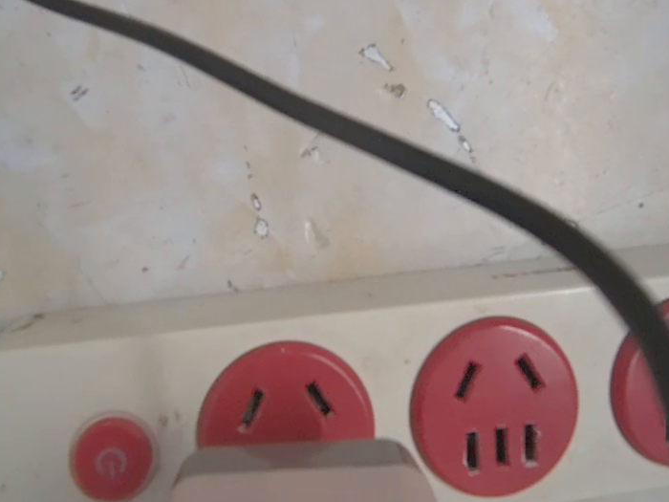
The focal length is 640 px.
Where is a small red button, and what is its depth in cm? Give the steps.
Pixel: (116, 451)
Edge pixels: (112, 415), (112, 501)
Span in the image = 501 - 415 = 86 px
Physical span ≈ 1.6 cm
Distance from the camera = focal length · physical span / span in the image = 640 · 1.6 / 86 = 11.9 cm
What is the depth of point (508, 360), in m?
0.132
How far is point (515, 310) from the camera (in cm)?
13.4
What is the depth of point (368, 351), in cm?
13.2
